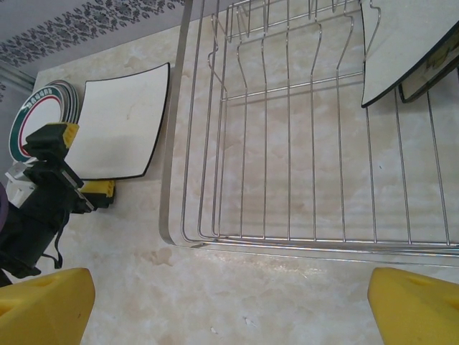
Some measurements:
Estimate how far from the lens the dish rack at x=280, y=167 is. Use cm. Roughly is fine. Format: JSON
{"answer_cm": 38}
side-to-side offset of the dish rack at x=280, y=167 from fingertips
Use cm. Roughly is fine. Format: JSON Positive means left.
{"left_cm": -7}
